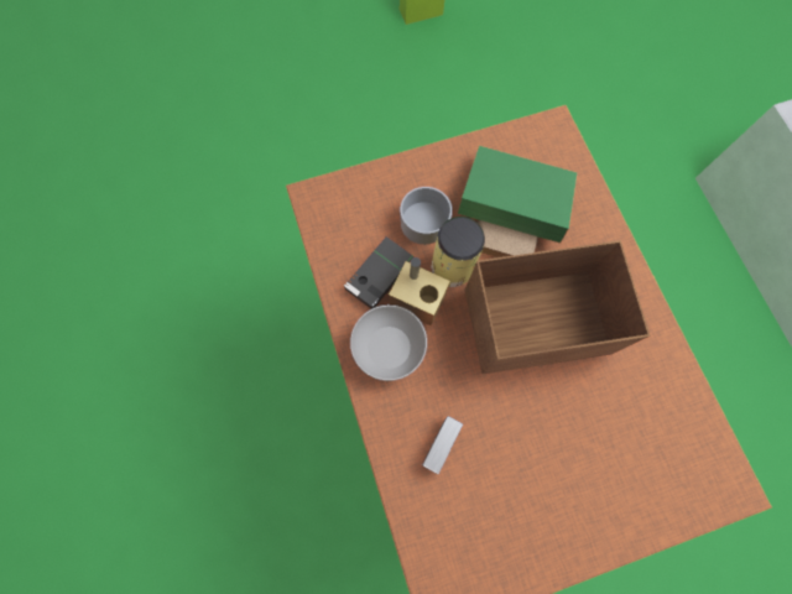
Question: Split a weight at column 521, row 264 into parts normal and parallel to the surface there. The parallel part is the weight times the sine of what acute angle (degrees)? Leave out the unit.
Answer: 90

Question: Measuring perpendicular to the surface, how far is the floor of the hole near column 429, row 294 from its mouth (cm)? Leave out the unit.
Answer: 4.9

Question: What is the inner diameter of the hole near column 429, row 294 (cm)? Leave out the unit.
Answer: 2.9

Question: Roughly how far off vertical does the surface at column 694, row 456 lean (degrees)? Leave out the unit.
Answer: 90

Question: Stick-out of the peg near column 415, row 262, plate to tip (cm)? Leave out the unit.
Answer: 5.3

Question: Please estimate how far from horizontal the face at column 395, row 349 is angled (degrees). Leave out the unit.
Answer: 0

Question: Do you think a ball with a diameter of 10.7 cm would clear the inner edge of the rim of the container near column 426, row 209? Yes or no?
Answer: No.

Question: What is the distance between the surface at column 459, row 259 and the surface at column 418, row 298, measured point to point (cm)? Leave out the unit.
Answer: 8.7

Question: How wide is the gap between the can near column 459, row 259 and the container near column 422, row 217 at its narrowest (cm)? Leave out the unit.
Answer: 1.7

